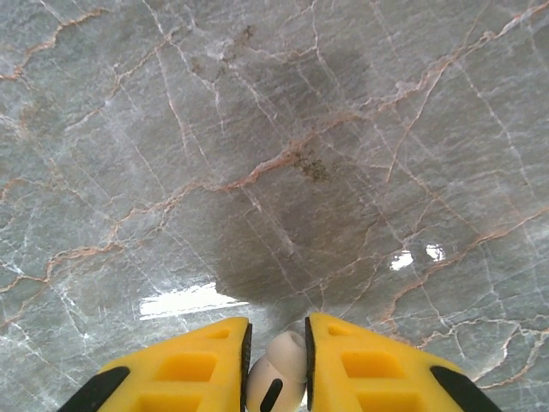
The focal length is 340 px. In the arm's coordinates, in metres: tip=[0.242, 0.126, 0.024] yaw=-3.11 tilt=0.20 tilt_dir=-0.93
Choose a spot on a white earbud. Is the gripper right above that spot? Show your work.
White earbud: at (281, 371)
Where the gripper would land: (283, 305)
Gap right in the image ≈ 0.002 m
Gap up in the image ≈ -0.010 m
Image right, in the arm's axes = (cos(yaw), sin(yaw)) = (cos(-3.11), sin(-3.11)) = (-1.000, -0.032)
Image up, in the arm's axes = (-sin(yaw), cos(yaw)) = (0.032, -1.000)
Move = gap right * image right + gap up * image up = 0.002 * (-1.000, -0.032) + (-0.010) * (0.032, -1.000) = (-0.002, 0.010) m
Target = tip + move = (0.242, 0.126) + (-0.002, 0.010) = (0.240, 0.136) m
Length of the move = sqrt((-0.002)^2 + 0.010^2) = 0.010 m
Lined up (within 0.02 m)? 0.010 < 0.02, so yes
